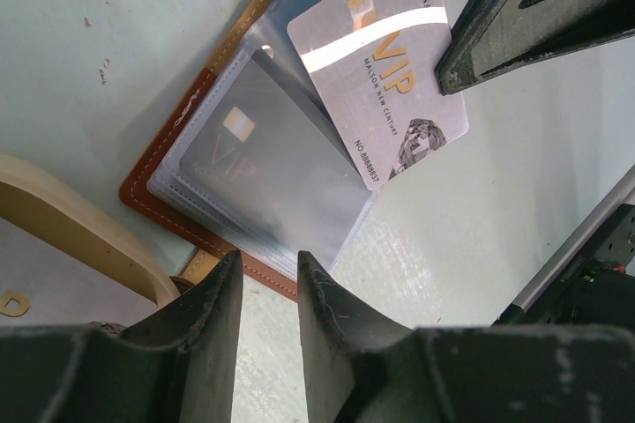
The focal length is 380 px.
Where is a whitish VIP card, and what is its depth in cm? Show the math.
Pixel: (370, 43)
Opposite edges: (325, 106), (449, 43)
Span in pixels = sqrt((449 - 325)^2 + (106 - 43)^2) = 139 px
Actual span: about 5.4 cm
Depth = focal length * actual span / span in pixels = 380 * 5.4 / 139 = 14.8 cm
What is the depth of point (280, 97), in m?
0.146
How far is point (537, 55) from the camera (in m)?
0.140
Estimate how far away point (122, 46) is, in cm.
12.5
